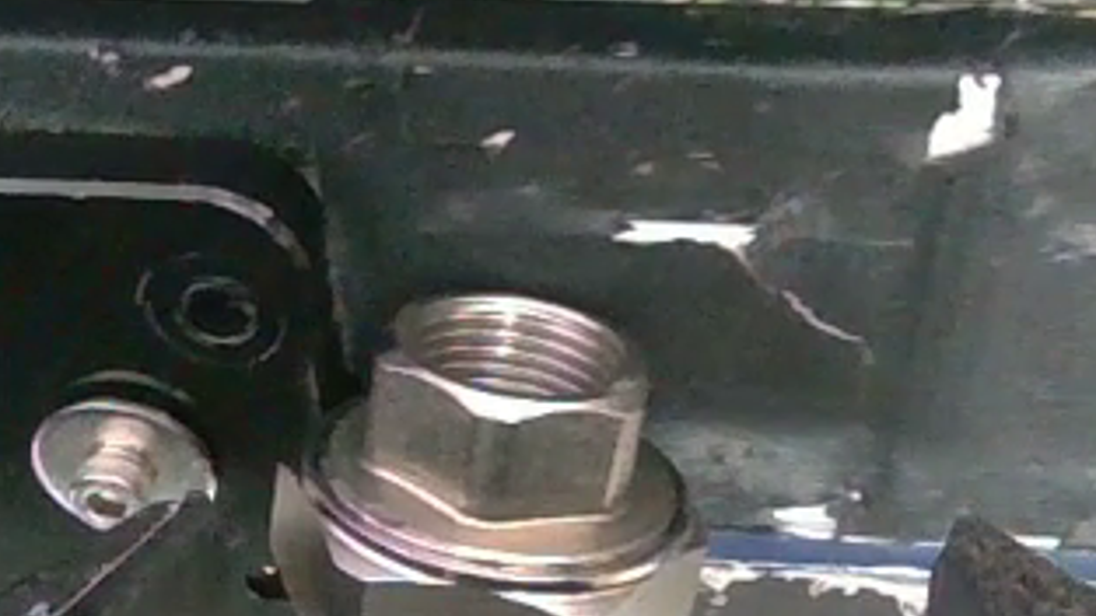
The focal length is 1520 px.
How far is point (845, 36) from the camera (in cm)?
13.4
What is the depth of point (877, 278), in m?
0.15
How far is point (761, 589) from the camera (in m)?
0.18
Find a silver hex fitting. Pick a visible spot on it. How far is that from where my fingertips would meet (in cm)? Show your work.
Where the fingertips would meet: at (561, 545), depth ≈ 14.9 cm
Silver hex fitting: at (484, 516), depth ≈ 13.8 cm
Forward = object depth − fingertip depth = 13.8 − 14.9 = -1.1 cm
Right of the fingertips ≈ -0.7 cm
Down from the fingertips ≈ -0.4 cm
Straight-line distance = √(forward² + right² + down²) = √((-1.1)² + (-0.7)² + (-0.4)²) = 1.4 cm
